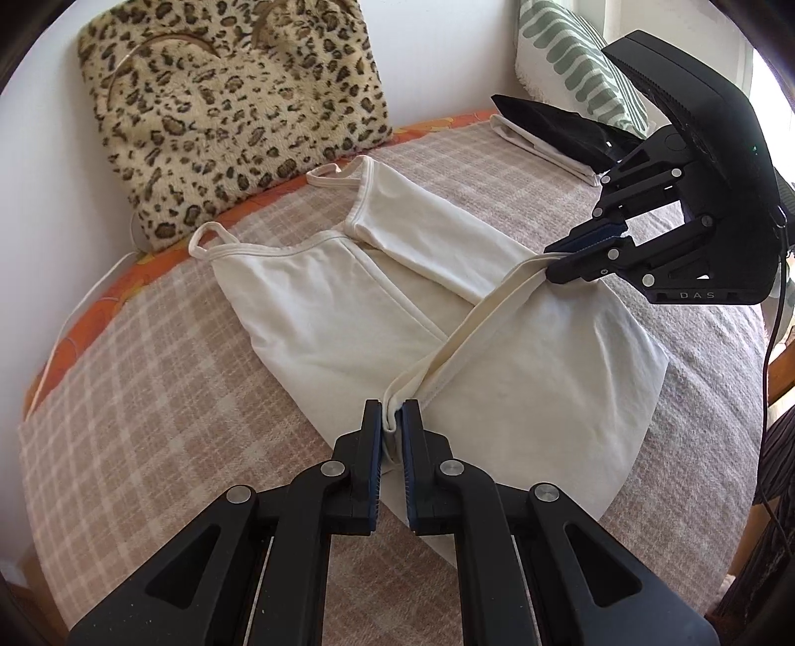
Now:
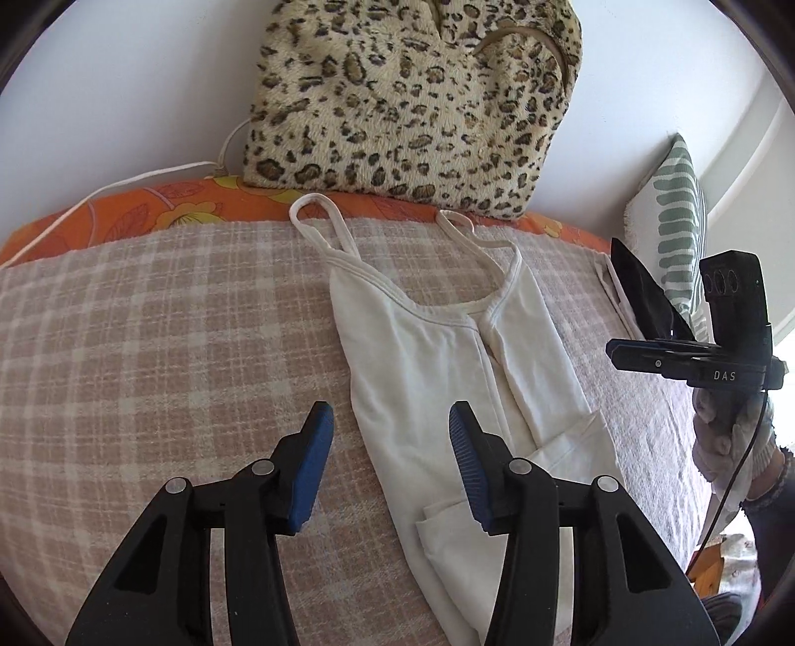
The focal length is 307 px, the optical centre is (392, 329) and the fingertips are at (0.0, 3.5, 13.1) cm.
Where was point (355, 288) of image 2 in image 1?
[227, 264]
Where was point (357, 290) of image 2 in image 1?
[229, 264]
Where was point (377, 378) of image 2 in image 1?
[260, 316]
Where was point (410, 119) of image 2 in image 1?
[237, 127]
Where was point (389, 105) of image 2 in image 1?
[215, 129]
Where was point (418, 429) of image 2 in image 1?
[309, 337]
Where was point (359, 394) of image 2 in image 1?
[252, 334]
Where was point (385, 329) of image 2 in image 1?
[253, 278]
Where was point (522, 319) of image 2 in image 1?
[390, 204]
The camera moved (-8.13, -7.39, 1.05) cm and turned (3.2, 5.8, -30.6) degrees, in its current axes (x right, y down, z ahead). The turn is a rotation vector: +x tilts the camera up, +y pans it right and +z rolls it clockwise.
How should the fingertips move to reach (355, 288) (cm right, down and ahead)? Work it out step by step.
Match in image 1: (227, 264)
Lens distortion: too large to triangulate
Depth ~ 18.4 cm
Right of the camera = (x - centre x) * depth / focal length = (355 - 392) * 18.4 / 307 = -2.2 cm
Down from the camera = (y - centre y) * depth / focal length = (288 - 329) * 18.4 / 307 = -2.5 cm
From the fingertips = (right, down, depth) - fingertips = (-2.2, -2.5, 18.4) - (0.0, 3.5, 13.1) = (-2.2, -6.0, 5.3) cm
Would closing now pinch that exact spot? no
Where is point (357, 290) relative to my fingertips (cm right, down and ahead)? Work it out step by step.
Match in image 1: (229, 264)
Lens distortion: too large to triangulate
Depth ~ 18.3 cm
Right of the camera = (x - centre x) * depth / focal length = (357 - 392) * 18.3 / 307 = -2.1 cm
Down from the camera = (y - centre y) * depth / focal length = (290 - 329) * 18.3 / 307 = -2.3 cm
From the fingertips = (right, down, depth) - fingertips = (-2.1, -2.3, 18.3) - (0.0, 3.5, 13.1) = (-2.1, -5.8, 5.2) cm
Would closing now pinch that exact spot? no
